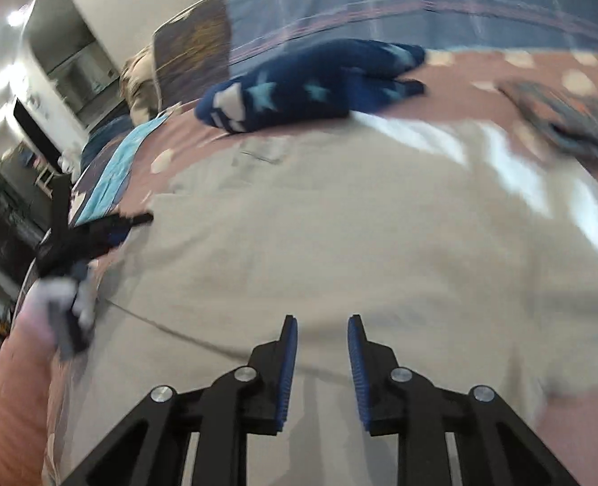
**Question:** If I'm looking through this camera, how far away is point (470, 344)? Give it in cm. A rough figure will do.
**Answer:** 11 cm

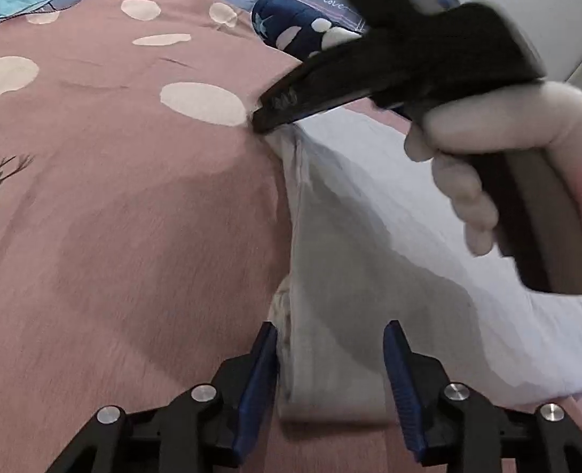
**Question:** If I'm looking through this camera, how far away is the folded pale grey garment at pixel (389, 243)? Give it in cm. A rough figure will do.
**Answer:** 19 cm

